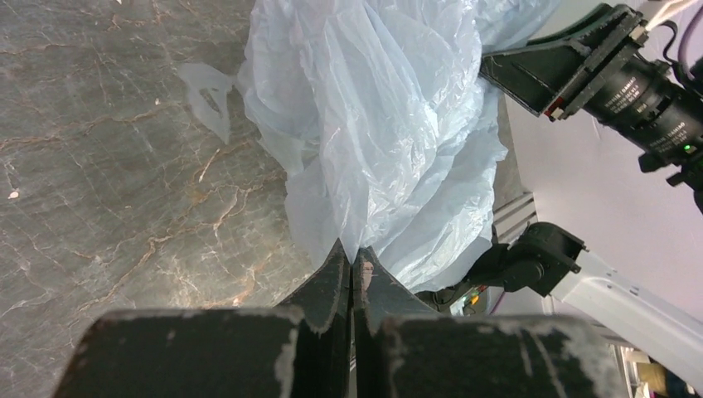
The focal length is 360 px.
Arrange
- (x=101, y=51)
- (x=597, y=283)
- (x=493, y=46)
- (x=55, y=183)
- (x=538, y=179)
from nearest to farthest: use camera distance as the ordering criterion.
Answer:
(x=55, y=183)
(x=101, y=51)
(x=493, y=46)
(x=597, y=283)
(x=538, y=179)

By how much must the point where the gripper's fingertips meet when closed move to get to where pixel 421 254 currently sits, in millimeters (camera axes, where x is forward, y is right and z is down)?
(22, 33, 8)

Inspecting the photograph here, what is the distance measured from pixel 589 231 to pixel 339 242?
735 millimetres

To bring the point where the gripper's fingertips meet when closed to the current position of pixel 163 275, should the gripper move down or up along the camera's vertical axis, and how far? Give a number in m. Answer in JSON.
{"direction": "down", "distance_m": 0.037}

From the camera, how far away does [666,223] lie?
0.61 meters

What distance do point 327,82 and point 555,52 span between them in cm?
26.4

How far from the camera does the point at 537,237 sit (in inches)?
17.43

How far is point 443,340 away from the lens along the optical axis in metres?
0.03

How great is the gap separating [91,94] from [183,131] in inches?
2.44

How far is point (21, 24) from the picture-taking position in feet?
0.72

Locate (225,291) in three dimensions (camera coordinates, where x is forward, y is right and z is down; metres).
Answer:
(0.293, -0.109, 0.075)

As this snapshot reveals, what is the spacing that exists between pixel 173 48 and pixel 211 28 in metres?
0.04

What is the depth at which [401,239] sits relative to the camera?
6.63 inches

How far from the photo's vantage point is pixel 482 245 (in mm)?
490

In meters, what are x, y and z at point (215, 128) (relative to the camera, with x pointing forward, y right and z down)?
(0.300, -0.119, -0.061)

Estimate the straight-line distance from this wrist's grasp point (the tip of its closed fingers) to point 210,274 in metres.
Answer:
0.18

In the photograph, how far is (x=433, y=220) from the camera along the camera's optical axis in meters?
0.18

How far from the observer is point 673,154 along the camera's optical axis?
1.027 feet

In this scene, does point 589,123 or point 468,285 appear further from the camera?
point 589,123

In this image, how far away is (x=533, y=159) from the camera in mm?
727

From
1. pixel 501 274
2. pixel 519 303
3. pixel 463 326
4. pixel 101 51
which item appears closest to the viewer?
pixel 463 326

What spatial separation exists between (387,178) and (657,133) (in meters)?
0.30

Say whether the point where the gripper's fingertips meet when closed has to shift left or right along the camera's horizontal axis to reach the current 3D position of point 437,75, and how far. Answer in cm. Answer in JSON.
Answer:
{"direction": "right", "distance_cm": 3.8}

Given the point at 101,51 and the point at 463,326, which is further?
the point at 101,51

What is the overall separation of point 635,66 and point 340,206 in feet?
1.01

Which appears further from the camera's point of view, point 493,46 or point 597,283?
point 597,283

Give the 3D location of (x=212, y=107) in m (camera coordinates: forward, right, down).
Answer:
(0.299, -0.121, -0.078)
